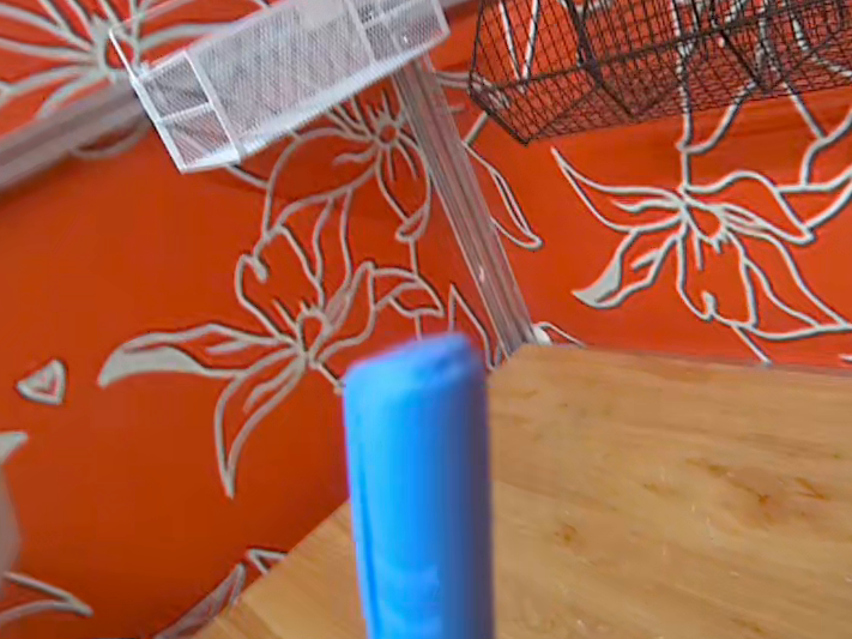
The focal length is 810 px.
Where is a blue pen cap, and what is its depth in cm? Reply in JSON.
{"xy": [418, 390], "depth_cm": 7.2}
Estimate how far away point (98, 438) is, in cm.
75.0
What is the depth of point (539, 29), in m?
0.766
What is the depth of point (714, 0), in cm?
62.6
